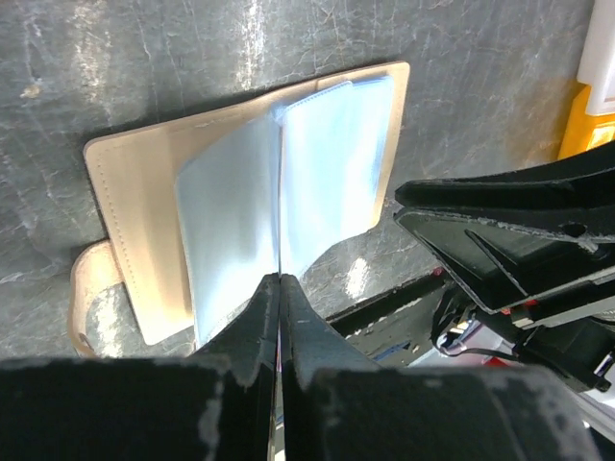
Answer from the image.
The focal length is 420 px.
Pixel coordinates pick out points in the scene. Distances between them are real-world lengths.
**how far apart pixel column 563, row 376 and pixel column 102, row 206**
467 mm

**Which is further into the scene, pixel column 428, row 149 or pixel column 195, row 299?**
pixel column 428, row 149

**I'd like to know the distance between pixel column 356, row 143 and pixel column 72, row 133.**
135 mm

